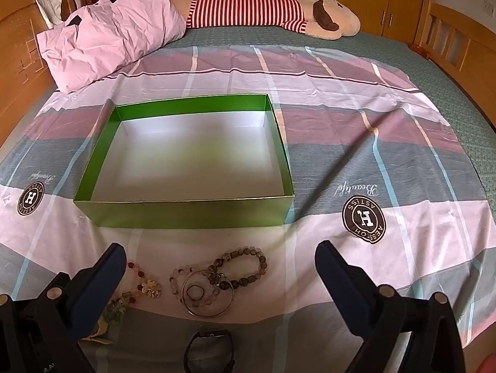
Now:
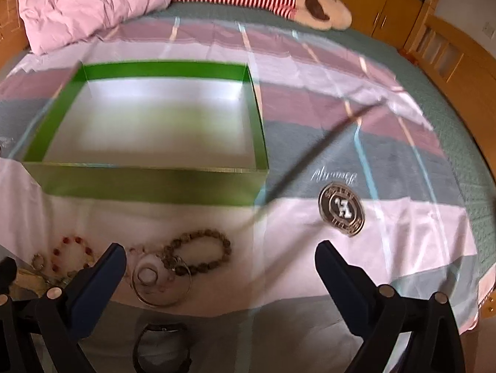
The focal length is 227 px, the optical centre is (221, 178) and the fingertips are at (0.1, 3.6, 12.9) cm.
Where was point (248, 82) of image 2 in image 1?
[269, 109]
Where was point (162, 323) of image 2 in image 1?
[209, 330]
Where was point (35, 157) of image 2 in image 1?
[84, 196]
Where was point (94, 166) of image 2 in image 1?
[140, 201]
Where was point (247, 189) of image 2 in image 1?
[276, 210]
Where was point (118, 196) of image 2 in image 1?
[164, 225]
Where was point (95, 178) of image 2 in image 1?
[142, 211]
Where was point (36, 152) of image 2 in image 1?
[84, 191]
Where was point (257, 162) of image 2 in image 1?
[283, 184]
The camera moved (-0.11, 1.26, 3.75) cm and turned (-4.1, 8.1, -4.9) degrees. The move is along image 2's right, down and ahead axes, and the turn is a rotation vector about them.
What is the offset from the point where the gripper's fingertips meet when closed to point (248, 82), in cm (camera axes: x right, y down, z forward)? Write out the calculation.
Match in image 1: (269, 109)
Lens distortion: too large to triangulate
Depth by eye ≈ 30.6 cm
Right of the camera ≈ 3.9 cm
Down from the camera ≈ -14.0 cm
Offset = (right, down, depth) - fingertips = (3.9, -14.0, 30.6) - (0.1, 3.6, 12.9) = (3.8, -17.6, 17.7) cm
Would closing now pinch that exact spot? no
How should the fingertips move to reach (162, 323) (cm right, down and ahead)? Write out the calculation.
Match in image 1: (209, 330)
Lens distortion: too large to triangulate
Depth by eye ≈ 18.4 cm
Right of the camera ≈ -5.8 cm
Down from the camera ≈ 14.2 cm
Offset = (right, down, depth) - fingertips = (-5.8, 14.2, 18.4) - (0.1, 3.6, 12.9) = (-5.9, 10.6, 5.5) cm
Would closing now pinch that exact spot? no
